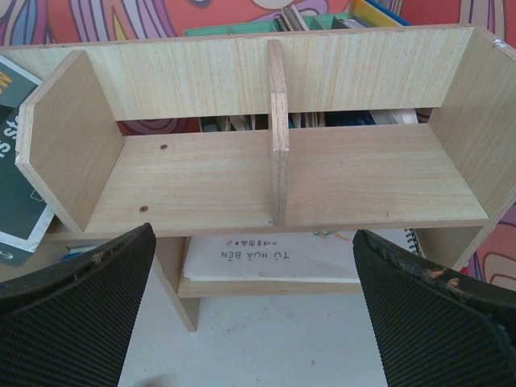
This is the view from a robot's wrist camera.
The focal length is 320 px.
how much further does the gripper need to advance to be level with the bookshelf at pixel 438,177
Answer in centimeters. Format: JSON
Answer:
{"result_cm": 13.6}
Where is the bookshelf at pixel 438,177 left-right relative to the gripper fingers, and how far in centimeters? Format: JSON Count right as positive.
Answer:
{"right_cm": 18.1}
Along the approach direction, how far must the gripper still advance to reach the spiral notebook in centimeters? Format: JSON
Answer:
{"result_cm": 11.1}
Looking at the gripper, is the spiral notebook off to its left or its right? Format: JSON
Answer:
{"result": "right"}
